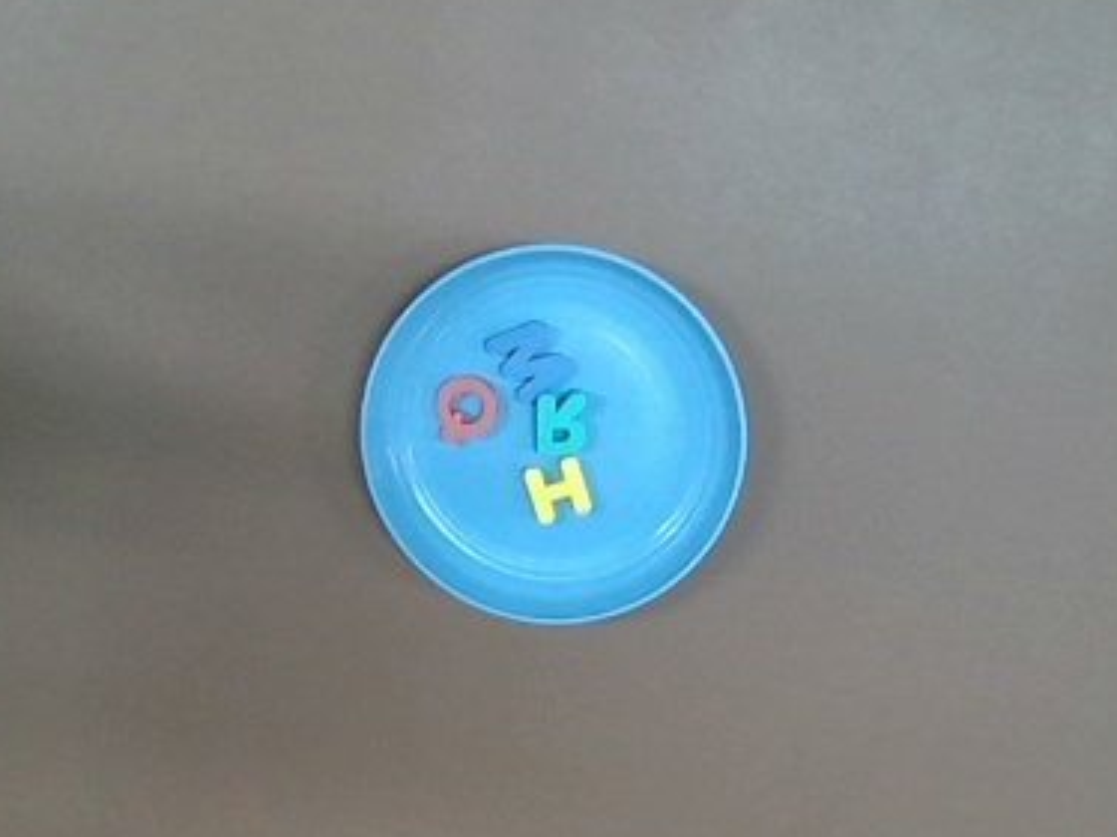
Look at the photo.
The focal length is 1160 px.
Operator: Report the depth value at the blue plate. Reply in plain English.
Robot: The camera is 60.2 cm from the blue plate.
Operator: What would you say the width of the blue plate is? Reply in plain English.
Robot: It measures about 19.7 cm.
